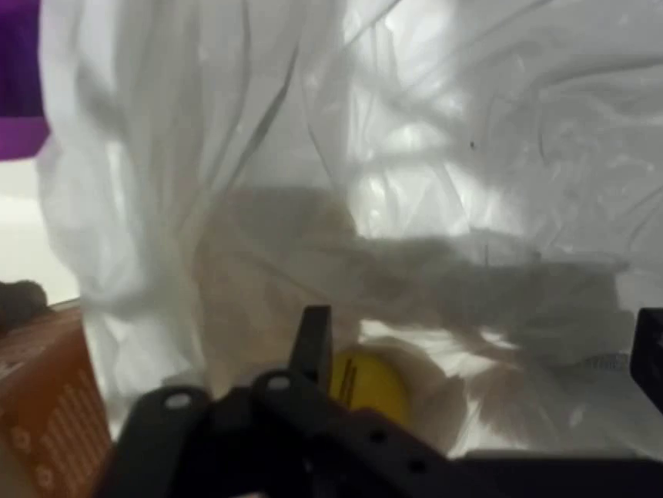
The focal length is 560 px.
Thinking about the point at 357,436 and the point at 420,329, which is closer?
the point at 357,436

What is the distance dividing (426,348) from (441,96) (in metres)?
0.087

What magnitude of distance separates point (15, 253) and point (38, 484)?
0.093m

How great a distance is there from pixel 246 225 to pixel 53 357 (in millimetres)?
66

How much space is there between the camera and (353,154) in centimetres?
17.8

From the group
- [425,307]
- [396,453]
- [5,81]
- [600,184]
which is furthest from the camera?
[425,307]

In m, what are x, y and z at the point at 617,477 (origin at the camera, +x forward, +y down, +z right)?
(0.087, 0.037, 0.046)

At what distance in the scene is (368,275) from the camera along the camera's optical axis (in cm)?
18.9

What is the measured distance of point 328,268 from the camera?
0.621ft

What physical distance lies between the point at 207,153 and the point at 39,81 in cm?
4.6

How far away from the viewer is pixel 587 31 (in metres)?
0.153

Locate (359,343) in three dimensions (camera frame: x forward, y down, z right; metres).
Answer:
(0.197, 0.033, 0.010)

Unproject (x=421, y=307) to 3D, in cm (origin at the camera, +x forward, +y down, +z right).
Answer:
(19.1, 2.0, 3.1)

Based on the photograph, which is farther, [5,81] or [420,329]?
[420,329]

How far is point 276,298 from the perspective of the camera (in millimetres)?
192

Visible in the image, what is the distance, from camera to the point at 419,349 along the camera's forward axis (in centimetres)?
19.8

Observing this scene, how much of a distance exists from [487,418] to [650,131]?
107 mm

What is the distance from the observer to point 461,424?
193 mm

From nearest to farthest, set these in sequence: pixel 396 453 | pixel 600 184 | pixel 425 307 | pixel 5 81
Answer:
pixel 396 453 → pixel 5 81 → pixel 600 184 → pixel 425 307

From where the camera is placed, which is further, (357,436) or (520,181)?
(520,181)

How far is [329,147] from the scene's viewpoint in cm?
17.8

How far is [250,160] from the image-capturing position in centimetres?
17.9

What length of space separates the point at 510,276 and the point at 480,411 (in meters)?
0.049
